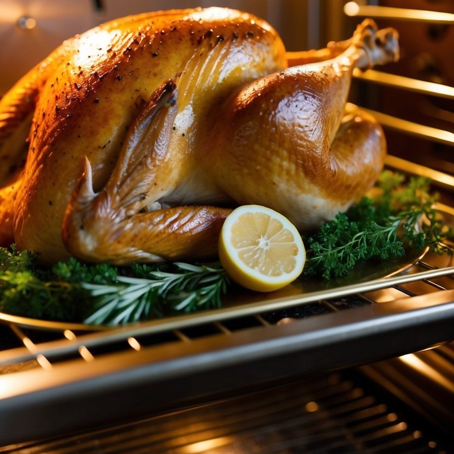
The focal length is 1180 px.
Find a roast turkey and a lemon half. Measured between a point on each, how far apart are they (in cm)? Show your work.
Roast turkey: pixel (175, 136), depth ≈ 94.4 cm
Lemon half: pixel (261, 248), depth ≈ 89.1 cm
Offset in the image plane ≈ 10.4 cm
Depth offset = 94.4 - 89.1 = 5.3 cm
Distance = √(offset in the image plane² + depth offset²) = √(10.4² + 5.3²) = 11.7 cm
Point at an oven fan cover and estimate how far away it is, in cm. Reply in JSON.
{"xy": [13, 10], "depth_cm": 112.7}
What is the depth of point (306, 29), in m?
1.229
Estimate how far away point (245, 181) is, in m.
0.939
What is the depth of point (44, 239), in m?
0.907
